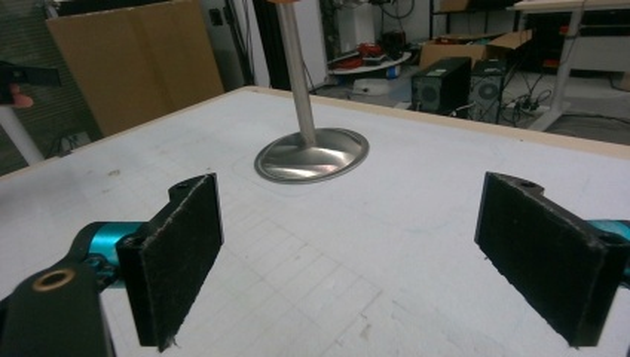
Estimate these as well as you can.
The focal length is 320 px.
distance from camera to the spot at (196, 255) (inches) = 3
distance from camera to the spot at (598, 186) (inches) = 11
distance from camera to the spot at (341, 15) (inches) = 116
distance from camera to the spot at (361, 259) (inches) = 10
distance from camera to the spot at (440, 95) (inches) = 63
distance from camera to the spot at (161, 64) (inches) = 71
